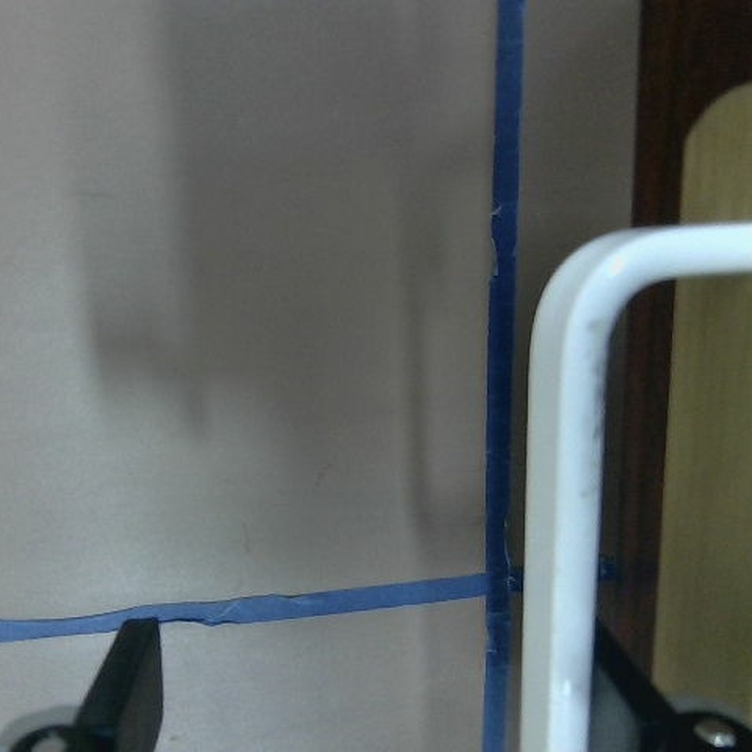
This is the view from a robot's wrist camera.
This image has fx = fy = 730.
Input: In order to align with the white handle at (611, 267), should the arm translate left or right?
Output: right
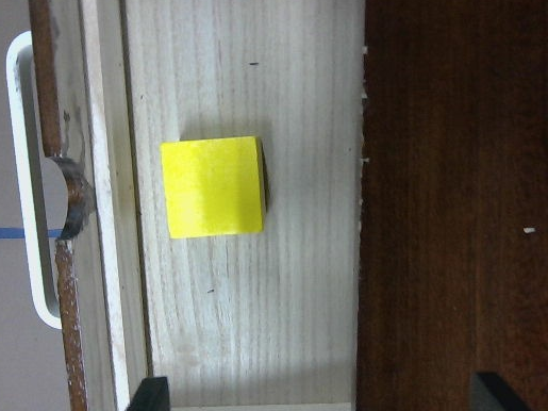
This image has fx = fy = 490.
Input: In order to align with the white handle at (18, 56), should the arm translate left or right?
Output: left
